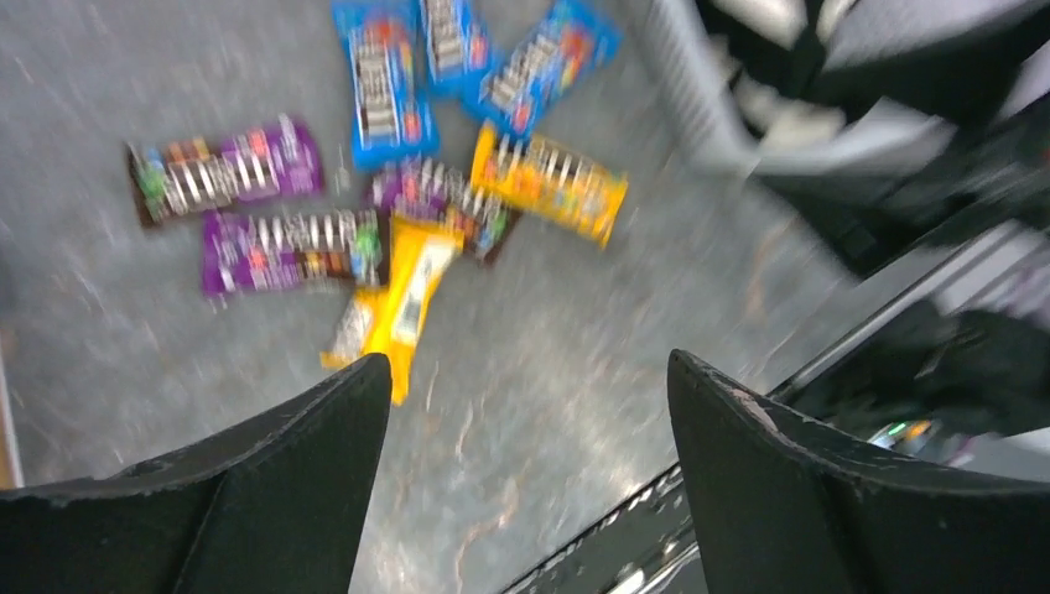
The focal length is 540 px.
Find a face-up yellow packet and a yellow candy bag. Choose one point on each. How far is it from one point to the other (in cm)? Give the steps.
Face-up yellow packet: pixel (380, 324), depth ≈ 38.2 cm
Yellow candy bag: pixel (541, 176), depth ≈ 41.7 cm
Gap across the image ≈ 16.2 cm
Depth gap = 41.7 - 38.2 = 3.5 cm
Straight-line distance = sqrt(gap across the image^2 + depth gap^2) = sqrt(16.2^2 + 3.5^2) = 16.6 cm
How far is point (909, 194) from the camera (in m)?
0.230
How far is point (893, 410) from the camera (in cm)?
45.5
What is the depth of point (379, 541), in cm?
38.6
